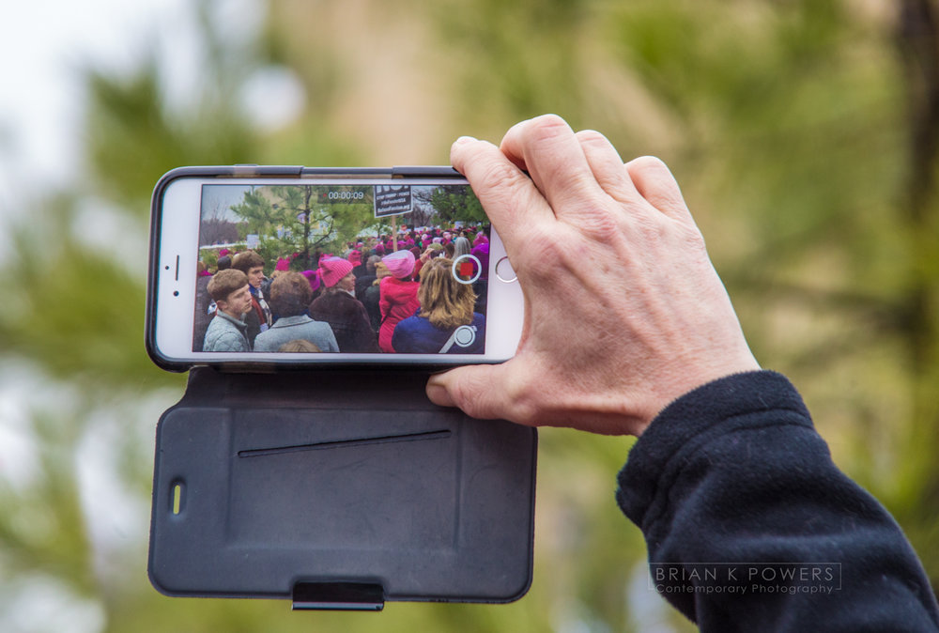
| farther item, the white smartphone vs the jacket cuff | The white smartphone. |
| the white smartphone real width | 8 cm. |
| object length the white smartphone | 14 cm. |
